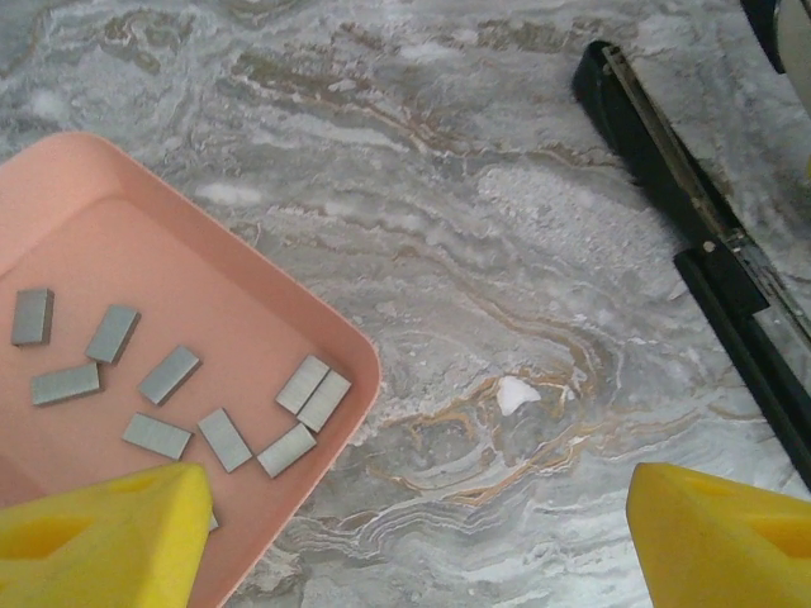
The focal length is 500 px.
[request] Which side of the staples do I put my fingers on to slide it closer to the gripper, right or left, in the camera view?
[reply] left
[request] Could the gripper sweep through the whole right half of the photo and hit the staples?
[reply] no
